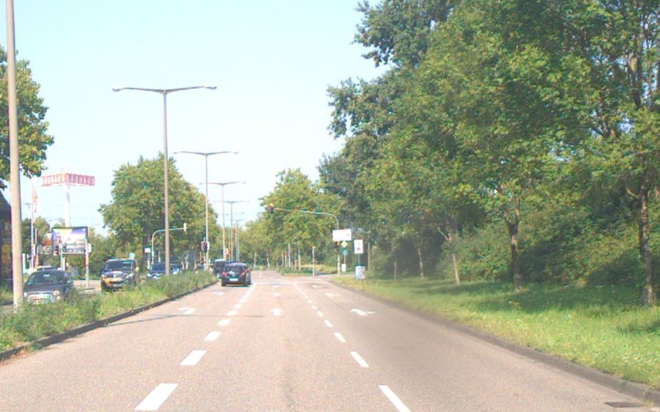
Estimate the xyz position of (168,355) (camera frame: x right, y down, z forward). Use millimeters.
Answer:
(-2918, 2563, 20538)

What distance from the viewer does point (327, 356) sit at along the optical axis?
20.7m

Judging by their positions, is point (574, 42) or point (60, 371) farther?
point (574, 42)

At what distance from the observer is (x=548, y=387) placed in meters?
15.8

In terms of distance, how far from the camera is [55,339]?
22.9 metres

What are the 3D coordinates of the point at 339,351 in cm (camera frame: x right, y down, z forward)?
(18, 268, 2218)

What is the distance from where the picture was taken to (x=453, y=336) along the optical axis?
26.3 metres

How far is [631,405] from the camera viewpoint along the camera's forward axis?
13867 mm

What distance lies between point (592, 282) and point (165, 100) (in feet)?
84.6

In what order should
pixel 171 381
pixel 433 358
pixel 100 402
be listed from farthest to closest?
pixel 433 358 > pixel 171 381 > pixel 100 402

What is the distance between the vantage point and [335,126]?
7985 centimetres

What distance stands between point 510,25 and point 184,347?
12.9 meters

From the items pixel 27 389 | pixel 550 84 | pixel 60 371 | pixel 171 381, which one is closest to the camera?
pixel 27 389

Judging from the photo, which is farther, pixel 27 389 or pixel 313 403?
pixel 27 389

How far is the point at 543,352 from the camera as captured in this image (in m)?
19.9

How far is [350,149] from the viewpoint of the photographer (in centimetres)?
7880

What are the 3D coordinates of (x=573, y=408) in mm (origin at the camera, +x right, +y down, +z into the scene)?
(2821, 2238, 13351)

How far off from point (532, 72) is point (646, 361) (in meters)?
11.4

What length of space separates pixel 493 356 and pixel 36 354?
8282 mm

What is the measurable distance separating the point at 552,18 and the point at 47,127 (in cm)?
3138

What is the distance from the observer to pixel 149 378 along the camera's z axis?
16456 mm

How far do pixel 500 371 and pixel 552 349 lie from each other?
83.9 inches

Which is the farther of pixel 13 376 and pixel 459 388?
pixel 13 376
